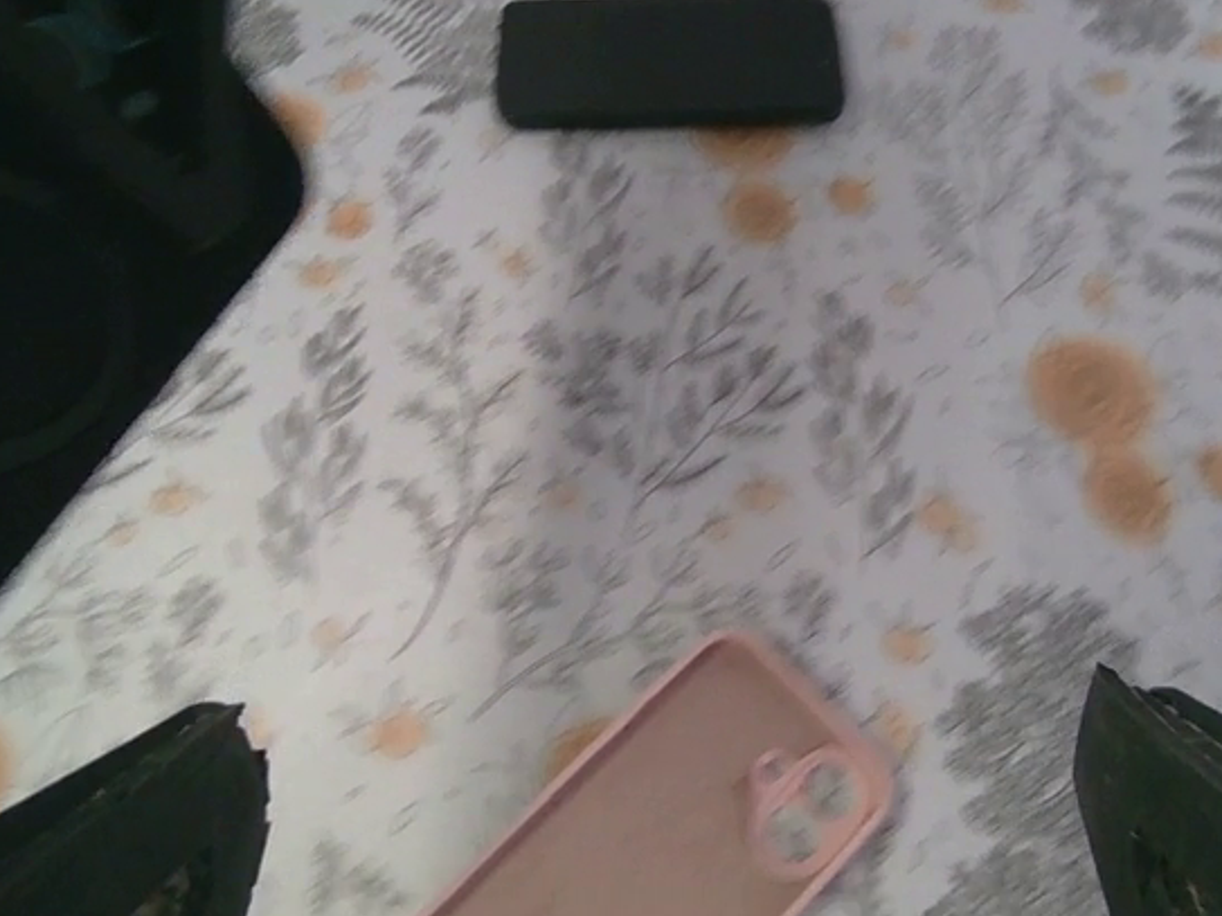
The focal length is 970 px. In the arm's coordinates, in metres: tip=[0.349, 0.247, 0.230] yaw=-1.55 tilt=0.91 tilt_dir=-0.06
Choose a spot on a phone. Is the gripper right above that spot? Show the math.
Phone: pixel (667, 59)
Going straight down, the gripper lands at: (632, 843)
Gap right in the image ≈ 0.008 m
Gap up in the image ≈ 0.303 m
Image right, in the arm's axes = (cos(yaw), sin(yaw)) = (cos(-1.55), sin(-1.55)) = (0.021, -1.000)
Image up, in the arm's axes = (-sin(yaw), cos(yaw)) = (1.000, 0.021)
Move = gap right · image right + gap up · image up = 0.008 · (0.021, -1.000) + 0.303 · (1.000, 0.021) = (0.303, -0.002) m
Goal = tip + move = (0.349, 0.247) + (0.303, -0.002) = (0.652, 0.245) m
Distance to move = √(0.303² + (-0.002)²) = 0.303 m
Lined up (within 0.02 m)? 0.303 ≥ 0.02, so no
